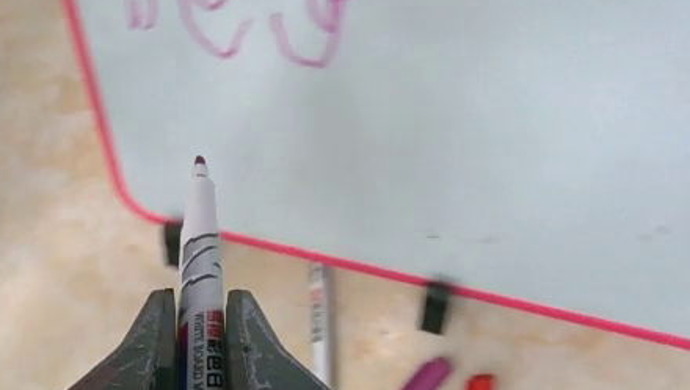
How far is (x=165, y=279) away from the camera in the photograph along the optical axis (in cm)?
41.6

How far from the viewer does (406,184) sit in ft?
1.068

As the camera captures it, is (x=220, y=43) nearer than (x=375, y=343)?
Yes

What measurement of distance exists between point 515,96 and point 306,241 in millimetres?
139

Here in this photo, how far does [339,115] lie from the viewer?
12.31 inches

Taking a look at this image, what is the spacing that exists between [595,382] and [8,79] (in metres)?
0.424

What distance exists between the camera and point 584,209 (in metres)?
0.307

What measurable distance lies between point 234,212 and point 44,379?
0.184 m

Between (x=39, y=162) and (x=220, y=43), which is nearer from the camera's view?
(x=220, y=43)

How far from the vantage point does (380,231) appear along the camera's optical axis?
349 mm

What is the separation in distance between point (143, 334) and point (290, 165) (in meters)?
0.238

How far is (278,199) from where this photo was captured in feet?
1.174

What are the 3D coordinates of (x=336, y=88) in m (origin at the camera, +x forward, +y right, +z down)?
(0.304, -0.005, -0.047)

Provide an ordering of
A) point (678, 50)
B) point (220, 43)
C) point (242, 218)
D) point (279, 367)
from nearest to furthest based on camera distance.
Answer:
point (279, 367)
point (678, 50)
point (220, 43)
point (242, 218)

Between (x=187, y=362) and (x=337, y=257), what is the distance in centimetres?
27.5

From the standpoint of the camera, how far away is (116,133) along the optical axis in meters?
0.364

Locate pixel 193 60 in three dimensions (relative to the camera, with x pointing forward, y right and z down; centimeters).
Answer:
(31.7, -7.2, -6.4)

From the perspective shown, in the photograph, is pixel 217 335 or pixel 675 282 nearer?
pixel 217 335

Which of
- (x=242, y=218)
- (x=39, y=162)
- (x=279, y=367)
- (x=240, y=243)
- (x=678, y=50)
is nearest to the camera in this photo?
(x=279, y=367)

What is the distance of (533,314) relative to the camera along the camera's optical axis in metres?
0.350

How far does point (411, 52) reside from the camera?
0.284 metres

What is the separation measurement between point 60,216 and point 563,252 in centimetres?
31.3

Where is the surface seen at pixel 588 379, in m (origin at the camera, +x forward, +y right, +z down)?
(0.360, 0.119, 0.092)
